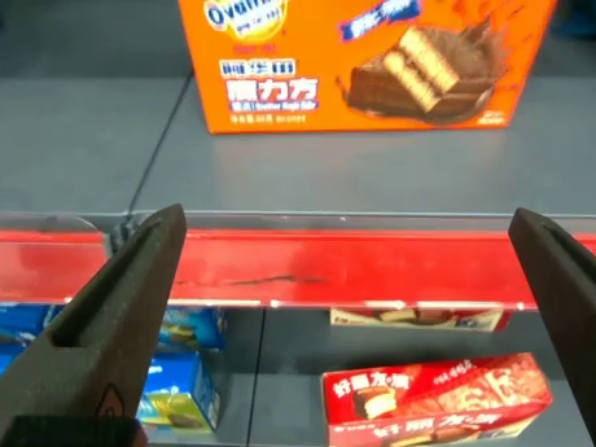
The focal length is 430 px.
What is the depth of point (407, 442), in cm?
50.2
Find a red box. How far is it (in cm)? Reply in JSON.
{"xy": [447, 402], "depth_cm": 46.9}
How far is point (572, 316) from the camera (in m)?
0.093
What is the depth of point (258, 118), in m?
0.264
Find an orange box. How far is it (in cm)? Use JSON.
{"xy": [312, 65], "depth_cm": 23.9}
